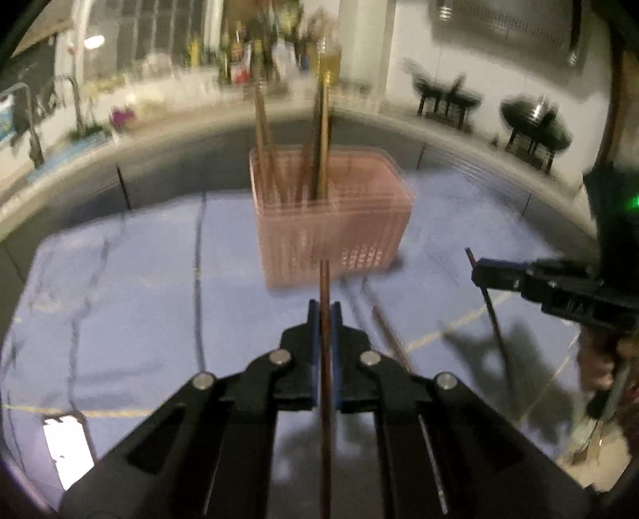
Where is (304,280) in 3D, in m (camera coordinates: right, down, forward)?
(-0.021, 0.030, 0.263)

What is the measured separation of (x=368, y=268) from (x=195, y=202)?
12.17 inches

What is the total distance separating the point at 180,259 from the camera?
0.275 m

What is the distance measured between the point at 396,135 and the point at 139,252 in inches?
30.41

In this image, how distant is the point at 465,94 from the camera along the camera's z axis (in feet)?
2.104

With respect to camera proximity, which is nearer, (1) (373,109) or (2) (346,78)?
(1) (373,109)

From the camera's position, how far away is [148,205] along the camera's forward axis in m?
0.486

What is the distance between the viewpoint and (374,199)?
30.1cm

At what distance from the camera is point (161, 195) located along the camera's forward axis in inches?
19.85

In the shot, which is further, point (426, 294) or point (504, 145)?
point (504, 145)

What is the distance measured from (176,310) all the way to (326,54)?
1127mm

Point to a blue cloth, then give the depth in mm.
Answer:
(132, 300), 216 mm

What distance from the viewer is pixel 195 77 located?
2.505ft

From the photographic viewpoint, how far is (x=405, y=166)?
758 millimetres

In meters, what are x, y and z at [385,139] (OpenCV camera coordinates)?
(0.209, -0.386, 0.758)

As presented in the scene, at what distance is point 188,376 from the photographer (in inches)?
6.89

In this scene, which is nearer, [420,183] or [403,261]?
[403,261]

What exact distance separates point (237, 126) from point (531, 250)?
0.782 meters
